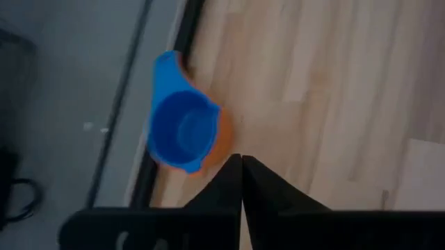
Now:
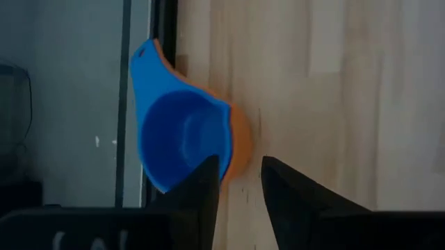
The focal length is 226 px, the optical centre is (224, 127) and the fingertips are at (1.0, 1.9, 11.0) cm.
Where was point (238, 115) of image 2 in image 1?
[225, 118]
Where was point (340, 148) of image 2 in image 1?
[291, 155]
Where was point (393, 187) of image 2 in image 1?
[321, 187]
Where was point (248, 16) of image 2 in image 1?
[248, 49]
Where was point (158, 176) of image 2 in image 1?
[163, 153]
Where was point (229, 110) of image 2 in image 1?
[220, 112]
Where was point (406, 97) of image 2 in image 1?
[341, 128]
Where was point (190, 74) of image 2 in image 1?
[197, 82]
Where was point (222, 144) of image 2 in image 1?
[209, 138]
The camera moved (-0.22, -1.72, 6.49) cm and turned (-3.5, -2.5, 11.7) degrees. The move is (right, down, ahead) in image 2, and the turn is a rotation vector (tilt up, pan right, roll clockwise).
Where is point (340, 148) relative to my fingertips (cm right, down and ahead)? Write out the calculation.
In image 1: (291, 155)
Lens distortion: small
With the camera's turn undone = (291, 155) rotated by (3.5, 2.5, -11.7) degrees = (304, 126)
Parallax in x = 304 - 340 = -36 px
Pixels from centre = 304 - 224 = 80 px
Depth = (focal length * move right - pixels from centre * move ahead) / parallax = (226 * (-0.22) - 80 * 6.49) / (-36) = (-49.72 - 519.2) / (-36) = -568.92 / (-36) = 15.8 cm
Right of the camera = (x - centre x) * depth / focal length = (340 - 224) * 15.8 / 226 = 8.1 cm
Down from the camera = (y - centre y) * depth / focal length = (148 - 127) * 15.8 / 226 = 1.5 cm
From the fingertips = (right, down, depth) - fingertips = (8.1, 1.5, 15.8) - (1.0, 1.9, 11.0) = (7.1, -0.4, 4.8) cm
Would closing now pinch that exact spot? no
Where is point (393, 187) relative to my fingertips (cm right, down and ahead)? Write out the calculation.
In image 1: (321, 187)
Lens distortion: small
With the camera's turn undone = (321, 187) rotated by (3.5, 2.5, -11.7) degrees = (341, 152)
Parallax in x = 341 - 393 = -52 px
Pixels from centre = 341 - 224 = 117 px
Depth = (focal length * move right - pixels from centre * move ahead) / parallax = (226 * (-0.22) - 117 * 6.49) / (-52) = (-49.72 - 759.33) / (-52) = -809.05 / (-52) = 15.6 cm
Right of the camera ≈ 11.9 cm
Down from the camera ≈ 4.2 cm
From the fingertips = (right, down, depth) - fingertips = (11.9, 4.2, 15.6) - (1.0, 1.9, 11.0) = (10.9, 2.3, 4.6) cm
Would closing now pinch that exact spot? no
